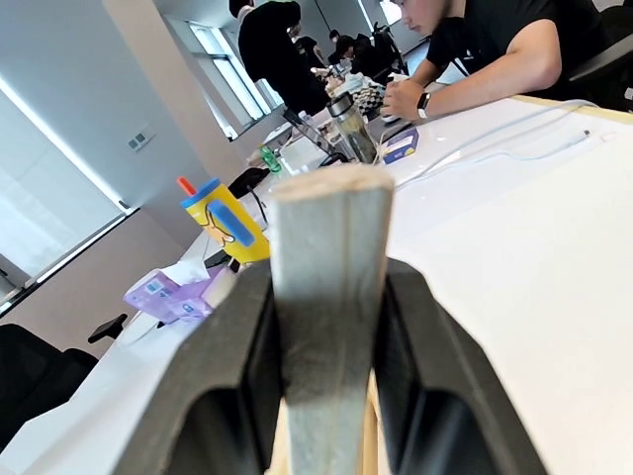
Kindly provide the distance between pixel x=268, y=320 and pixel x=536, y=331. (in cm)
Roughly 24.3 centimeters.
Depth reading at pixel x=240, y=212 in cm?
Roughly 55.9 centimeters.
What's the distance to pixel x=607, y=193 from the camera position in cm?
Roughly 28.2 centimeters.
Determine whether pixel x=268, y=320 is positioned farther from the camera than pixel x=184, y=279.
No.
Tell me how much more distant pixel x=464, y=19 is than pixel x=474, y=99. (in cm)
Roughly 12.6 centimeters.
